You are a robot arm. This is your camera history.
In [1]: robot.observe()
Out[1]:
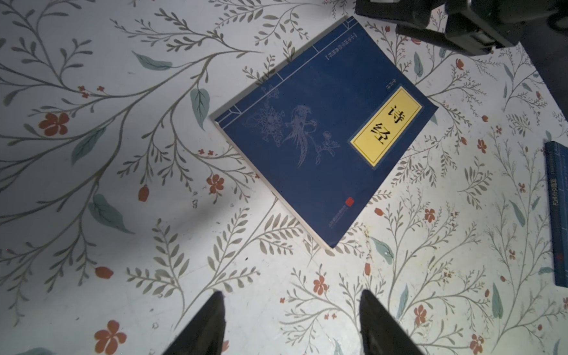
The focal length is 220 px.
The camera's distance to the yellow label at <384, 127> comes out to 20.8 centimeters.
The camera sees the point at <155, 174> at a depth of 15.8 centimeters.
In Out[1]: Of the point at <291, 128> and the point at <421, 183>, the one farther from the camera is the point at <421, 183>.
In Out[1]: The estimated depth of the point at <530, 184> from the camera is 27.8 centimeters.
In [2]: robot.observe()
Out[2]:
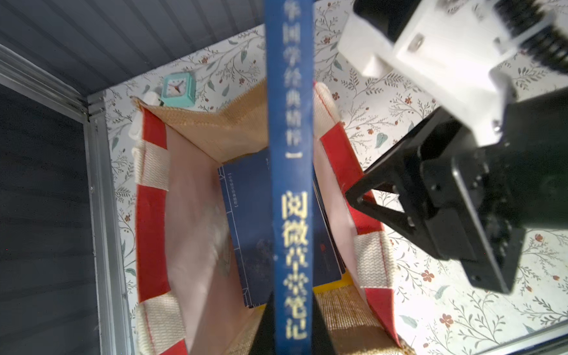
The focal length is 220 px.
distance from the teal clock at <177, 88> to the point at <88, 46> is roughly 19.0 centimeters
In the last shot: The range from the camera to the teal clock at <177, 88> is 47.5 centimeters.
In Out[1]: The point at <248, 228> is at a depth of 17.0 centimeters.
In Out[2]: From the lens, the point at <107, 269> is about 44.4 centimeters away.
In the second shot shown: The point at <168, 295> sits 18.3 centimeters from the camera.
